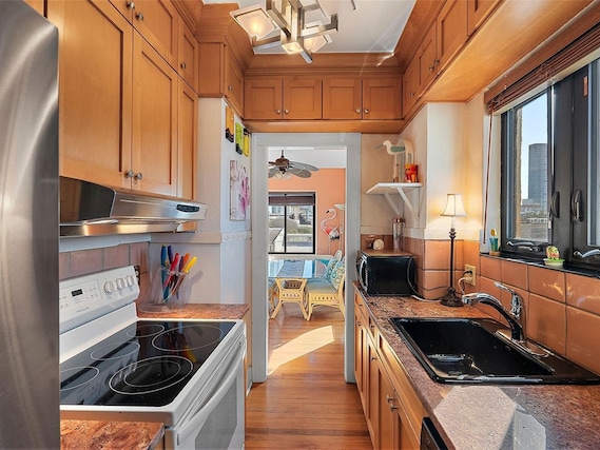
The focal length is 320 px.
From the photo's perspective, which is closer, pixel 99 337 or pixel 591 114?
pixel 591 114

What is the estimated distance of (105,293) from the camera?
1.48m

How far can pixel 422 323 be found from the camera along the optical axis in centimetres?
157

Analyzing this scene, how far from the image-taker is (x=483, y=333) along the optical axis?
146cm

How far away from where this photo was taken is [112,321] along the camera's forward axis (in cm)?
151

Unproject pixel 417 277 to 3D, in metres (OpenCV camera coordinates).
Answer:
(0.79, 0.35, 2.12)

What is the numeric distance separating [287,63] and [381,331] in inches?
76.9

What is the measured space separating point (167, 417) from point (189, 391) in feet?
0.36

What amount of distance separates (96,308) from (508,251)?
2051mm

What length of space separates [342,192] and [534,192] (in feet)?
17.2

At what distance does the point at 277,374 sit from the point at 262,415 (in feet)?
1.89

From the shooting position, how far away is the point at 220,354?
1302mm

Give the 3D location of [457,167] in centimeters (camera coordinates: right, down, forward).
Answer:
(99, -36, 198)

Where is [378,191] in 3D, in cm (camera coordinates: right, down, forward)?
(62, -26, 249)

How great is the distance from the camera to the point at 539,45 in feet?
4.38

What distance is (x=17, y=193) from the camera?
1.30 feet

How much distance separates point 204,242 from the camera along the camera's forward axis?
6.49ft

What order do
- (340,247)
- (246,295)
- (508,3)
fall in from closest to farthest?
1. (508,3)
2. (246,295)
3. (340,247)

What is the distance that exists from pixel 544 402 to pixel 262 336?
222cm

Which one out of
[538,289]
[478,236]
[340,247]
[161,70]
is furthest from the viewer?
[340,247]

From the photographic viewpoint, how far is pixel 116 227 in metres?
1.45

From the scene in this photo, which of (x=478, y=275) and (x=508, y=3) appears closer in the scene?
(x=508, y=3)
